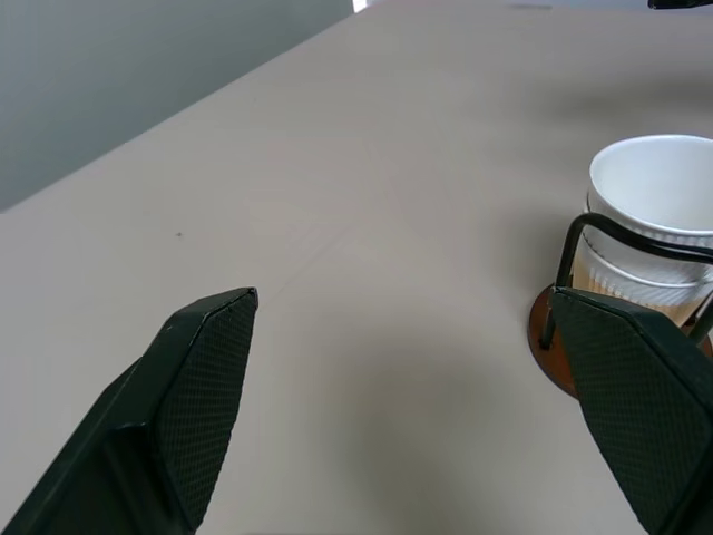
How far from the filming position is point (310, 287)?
0.37 meters

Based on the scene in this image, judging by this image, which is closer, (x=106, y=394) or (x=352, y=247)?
(x=106, y=394)

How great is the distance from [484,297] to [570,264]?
0.315 feet

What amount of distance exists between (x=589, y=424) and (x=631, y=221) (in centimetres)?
13.2

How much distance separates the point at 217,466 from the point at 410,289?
27.6 cm

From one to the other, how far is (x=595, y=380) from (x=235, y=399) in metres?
0.07

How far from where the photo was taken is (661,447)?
0.218ft

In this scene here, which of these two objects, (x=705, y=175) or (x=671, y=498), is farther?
(x=705, y=175)

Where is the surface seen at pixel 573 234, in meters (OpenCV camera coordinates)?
(0.110, -0.018, 0.222)

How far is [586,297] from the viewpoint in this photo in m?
0.09

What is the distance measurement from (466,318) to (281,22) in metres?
0.77

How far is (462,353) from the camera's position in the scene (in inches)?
11.75

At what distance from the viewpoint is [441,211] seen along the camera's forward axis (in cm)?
40.3

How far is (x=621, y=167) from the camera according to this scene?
0.743 feet

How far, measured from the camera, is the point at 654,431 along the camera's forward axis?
68 mm

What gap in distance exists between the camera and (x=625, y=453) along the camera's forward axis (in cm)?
7.5

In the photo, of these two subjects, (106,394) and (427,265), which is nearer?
(106,394)

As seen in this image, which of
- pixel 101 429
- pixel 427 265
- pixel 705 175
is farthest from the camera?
pixel 427 265

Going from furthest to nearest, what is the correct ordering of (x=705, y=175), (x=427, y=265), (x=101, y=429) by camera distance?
(x=427, y=265) > (x=705, y=175) > (x=101, y=429)

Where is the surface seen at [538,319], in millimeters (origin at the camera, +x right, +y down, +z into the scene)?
(124, 34, 299)

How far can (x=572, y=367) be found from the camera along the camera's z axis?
0.10 meters

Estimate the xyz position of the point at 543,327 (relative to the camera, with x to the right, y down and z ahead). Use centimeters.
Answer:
(12.5, 3.9, 29.4)
